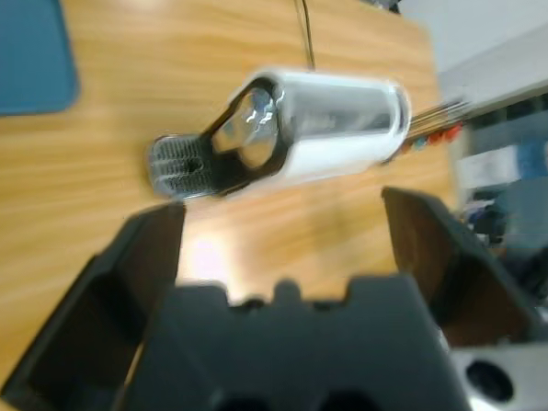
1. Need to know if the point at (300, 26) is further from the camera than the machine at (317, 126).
Yep.
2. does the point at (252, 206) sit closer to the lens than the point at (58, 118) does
Nope.
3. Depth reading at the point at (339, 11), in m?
0.650
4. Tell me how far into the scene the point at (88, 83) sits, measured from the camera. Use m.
0.338
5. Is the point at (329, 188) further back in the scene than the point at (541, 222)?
Nope.
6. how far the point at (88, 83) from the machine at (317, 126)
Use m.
0.285
